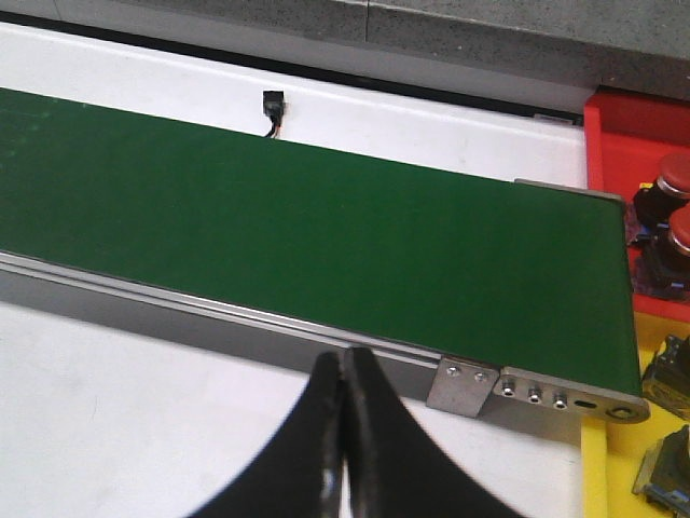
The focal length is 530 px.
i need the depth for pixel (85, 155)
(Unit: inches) 15.6
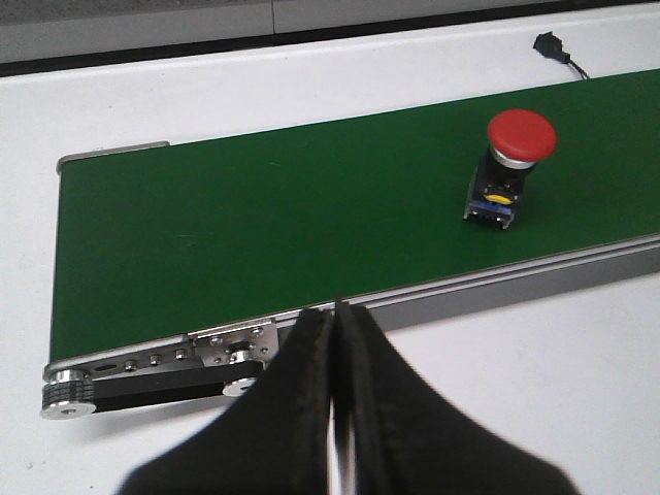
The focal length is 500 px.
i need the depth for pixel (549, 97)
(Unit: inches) 16.2
